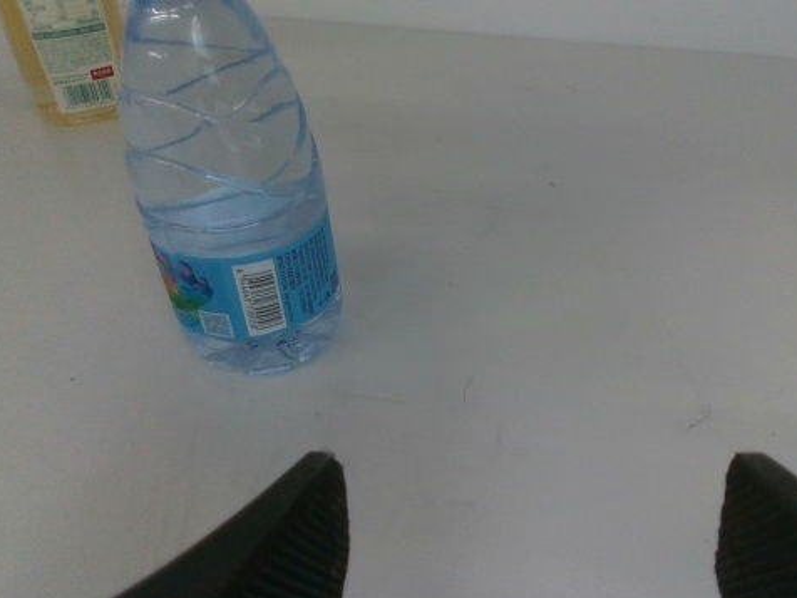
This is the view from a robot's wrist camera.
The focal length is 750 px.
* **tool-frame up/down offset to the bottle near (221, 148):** Up: 3.6 centimetres.
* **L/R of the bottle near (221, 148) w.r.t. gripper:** Left.
